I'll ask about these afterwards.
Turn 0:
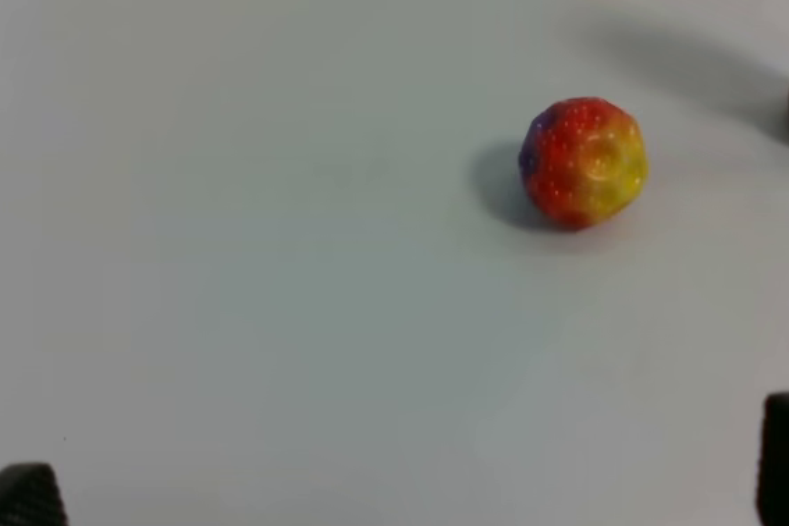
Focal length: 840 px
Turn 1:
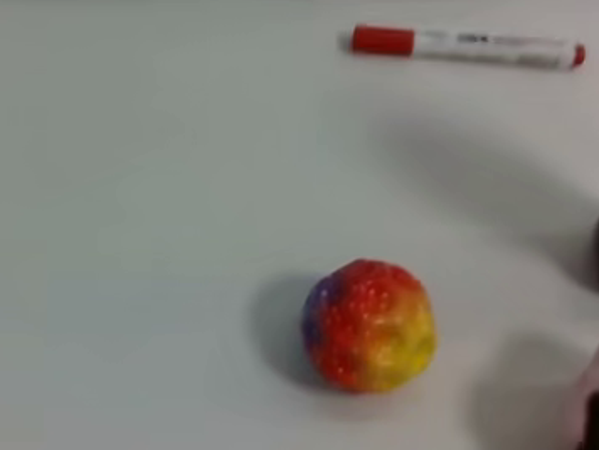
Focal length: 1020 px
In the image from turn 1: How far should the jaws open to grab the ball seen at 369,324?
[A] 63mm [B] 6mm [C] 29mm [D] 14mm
A
